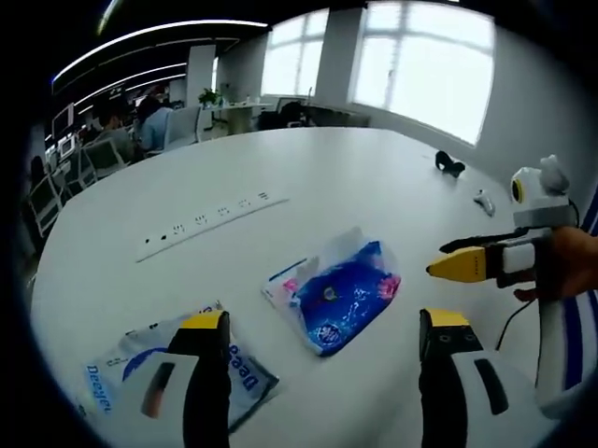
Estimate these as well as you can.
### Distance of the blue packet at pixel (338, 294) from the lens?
Close to 20.1 centimeters.

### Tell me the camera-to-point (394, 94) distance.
I'd say 187.2 centimeters.

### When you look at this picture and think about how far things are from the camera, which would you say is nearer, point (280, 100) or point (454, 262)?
Point (454, 262), I think.

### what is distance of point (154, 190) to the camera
Roughly 34.2 centimeters from the viewpoint.

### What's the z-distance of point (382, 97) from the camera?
Depth: 200.0 centimeters.

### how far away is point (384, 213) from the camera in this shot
Somewhere near 37.2 centimeters.

